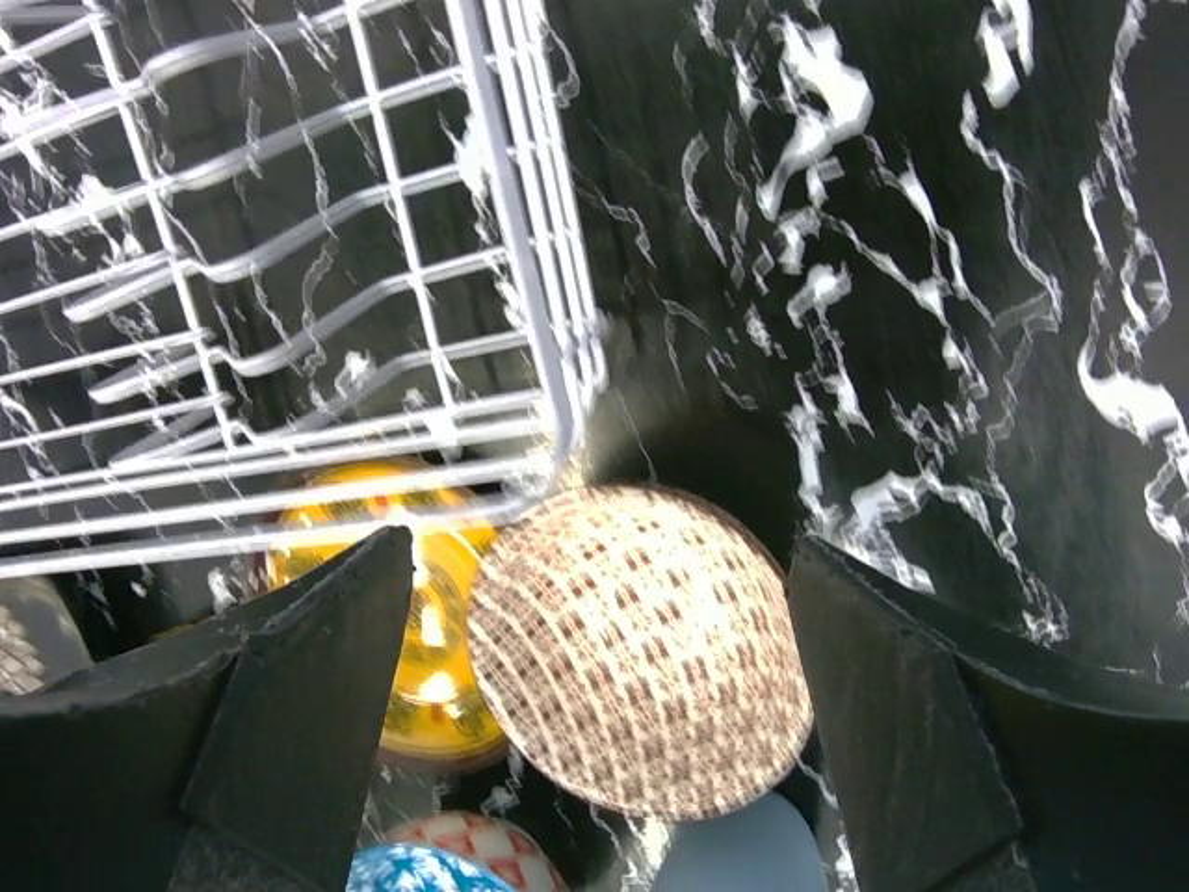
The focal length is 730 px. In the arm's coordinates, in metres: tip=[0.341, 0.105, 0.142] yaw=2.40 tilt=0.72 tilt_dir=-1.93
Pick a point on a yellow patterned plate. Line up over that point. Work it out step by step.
Yellow patterned plate: at (439, 723)
Where the gripper would land: (706, 436)
Gap right in the image ≈ -0.118 m
Gap up in the image ≈ -0.138 m
Image right, in the arm's axes = (cos(yaw), sin(yaw)) = (cos(2.40), sin(2.40)) = (-0.737, 0.675)
Image up, in the arm's axes = (-sin(yaw), cos(yaw)) = (-0.675, -0.737)
Move = gap right × image right + gap up × image up = -0.118 × (-0.737, 0.675) + (-0.138) × (-0.675, -0.737) = (0.180, 0.022) m
New position = tip + move = (0.341, 0.105) + (0.180, 0.022) = (0.521, 0.127) m
Distance to move = √(0.180² + 0.022²) = 0.181 m
Lined up before moving (within 0.02 m)? 0.181 ≥ 0.02, so no
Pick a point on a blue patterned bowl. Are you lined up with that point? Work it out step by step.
Blue patterned bowl: at (431, 865)
Where the gripper would land: (706, 436)
Gap right in the image ≈ -0.094 m
Gap up in the image ≈ -0.164 m
Image right, in the arm's axes = (cos(yaw), sin(yaw)) = (cos(2.40), sin(2.40)) = (-0.737, 0.675)
Image up, in the arm's axes = (-sin(yaw), cos(yaw)) = (-0.675, -0.737)
Move = gap right × image right + gap up × image up = -0.094 × (-0.737, 0.675) + (-0.164) × (-0.675, -0.737) = (0.180, 0.057) m
New position = tip + move = (0.341, 0.105) + (0.180, 0.057) = (0.521, 0.162) m
Distance to move = √(0.180² + 0.057²) = 0.189 m
Lined up (within 0.02 m)? 0.189 ≥ 0.02, so no
